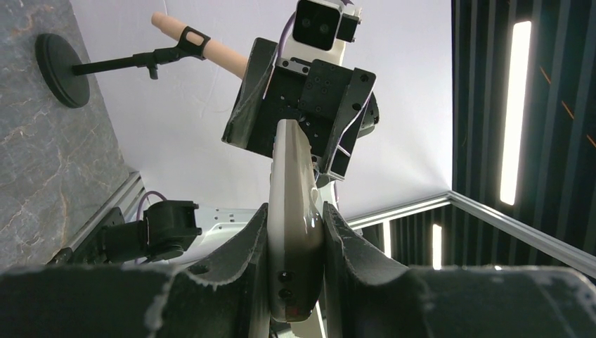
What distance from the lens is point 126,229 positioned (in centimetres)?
48.6

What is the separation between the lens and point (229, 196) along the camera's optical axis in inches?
33.06

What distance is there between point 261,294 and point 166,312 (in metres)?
0.06

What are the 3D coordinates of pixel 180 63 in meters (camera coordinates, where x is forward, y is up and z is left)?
(0.720, 0.252, 0.293)

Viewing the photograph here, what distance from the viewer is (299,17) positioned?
280 millimetres

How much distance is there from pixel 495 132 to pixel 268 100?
2.27m

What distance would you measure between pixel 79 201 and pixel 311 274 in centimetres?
49.6

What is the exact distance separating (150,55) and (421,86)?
2.334 feet

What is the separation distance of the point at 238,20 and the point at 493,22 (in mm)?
1915

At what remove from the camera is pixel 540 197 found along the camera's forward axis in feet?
6.01

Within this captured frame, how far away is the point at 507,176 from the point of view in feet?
6.56

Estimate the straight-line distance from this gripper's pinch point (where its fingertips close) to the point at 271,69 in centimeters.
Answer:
16.1

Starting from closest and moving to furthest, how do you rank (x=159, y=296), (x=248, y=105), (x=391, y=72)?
(x=159, y=296) < (x=248, y=105) < (x=391, y=72)

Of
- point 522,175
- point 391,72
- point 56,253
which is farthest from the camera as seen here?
point 522,175

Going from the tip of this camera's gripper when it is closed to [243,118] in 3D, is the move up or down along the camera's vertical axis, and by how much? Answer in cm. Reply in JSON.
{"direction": "up", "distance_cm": 5.7}

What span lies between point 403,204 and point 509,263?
193.7cm

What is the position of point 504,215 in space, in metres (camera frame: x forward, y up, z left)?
(0.885, -0.138, -0.595)

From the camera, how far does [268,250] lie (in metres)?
0.10

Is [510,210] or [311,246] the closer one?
[311,246]

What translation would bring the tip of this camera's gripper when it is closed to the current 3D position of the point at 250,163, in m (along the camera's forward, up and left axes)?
(0.679, 0.034, 0.140)

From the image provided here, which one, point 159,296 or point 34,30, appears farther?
point 34,30

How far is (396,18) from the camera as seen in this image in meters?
0.81

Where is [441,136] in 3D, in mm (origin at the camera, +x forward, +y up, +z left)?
(948, 101, -437)

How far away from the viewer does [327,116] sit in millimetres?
280

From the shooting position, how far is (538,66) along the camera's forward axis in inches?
67.41

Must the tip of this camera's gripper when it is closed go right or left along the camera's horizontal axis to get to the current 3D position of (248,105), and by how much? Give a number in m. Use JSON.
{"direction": "left", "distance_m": 0.039}
